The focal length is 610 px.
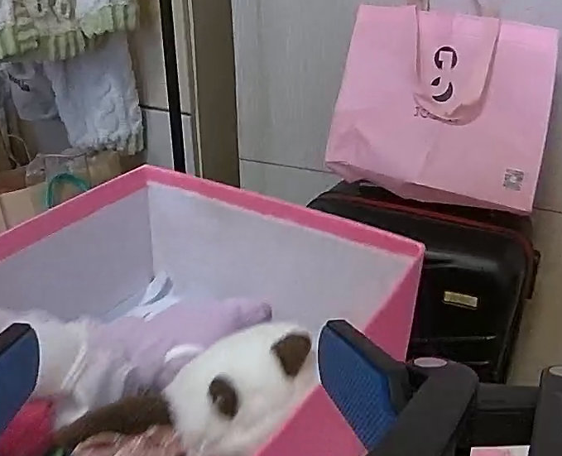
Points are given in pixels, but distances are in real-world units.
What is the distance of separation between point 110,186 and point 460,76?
1.944 ft

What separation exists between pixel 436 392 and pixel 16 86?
154.7 centimetres

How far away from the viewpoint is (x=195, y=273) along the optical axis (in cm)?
42.7

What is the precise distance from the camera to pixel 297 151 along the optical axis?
1.098 metres

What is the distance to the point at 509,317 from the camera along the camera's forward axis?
0.814 m

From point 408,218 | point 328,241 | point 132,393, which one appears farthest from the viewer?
point 408,218

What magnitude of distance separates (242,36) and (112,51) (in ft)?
1.145

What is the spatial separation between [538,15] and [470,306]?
433mm

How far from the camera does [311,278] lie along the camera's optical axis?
372mm

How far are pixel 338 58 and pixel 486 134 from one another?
30.4 cm

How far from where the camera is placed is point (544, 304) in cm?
101.4

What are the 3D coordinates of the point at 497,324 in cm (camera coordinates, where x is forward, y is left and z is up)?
(81.5, -30.4, -13.4)

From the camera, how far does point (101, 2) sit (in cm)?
107.5

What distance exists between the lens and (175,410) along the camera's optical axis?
27.6 centimetres

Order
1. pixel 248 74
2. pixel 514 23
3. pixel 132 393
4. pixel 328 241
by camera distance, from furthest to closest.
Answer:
1. pixel 248 74
2. pixel 514 23
3. pixel 328 241
4. pixel 132 393

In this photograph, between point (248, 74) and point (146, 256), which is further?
point (248, 74)

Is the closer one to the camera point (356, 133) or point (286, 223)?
point (286, 223)

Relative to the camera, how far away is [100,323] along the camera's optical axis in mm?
414

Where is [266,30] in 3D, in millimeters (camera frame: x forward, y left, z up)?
(1025, 20, 338)

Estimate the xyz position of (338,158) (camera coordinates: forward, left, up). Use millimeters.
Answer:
(900, -86, 100)

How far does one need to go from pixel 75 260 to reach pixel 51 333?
9.0cm

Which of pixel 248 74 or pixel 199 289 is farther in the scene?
pixel 248 74

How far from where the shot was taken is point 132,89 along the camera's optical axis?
1.302m
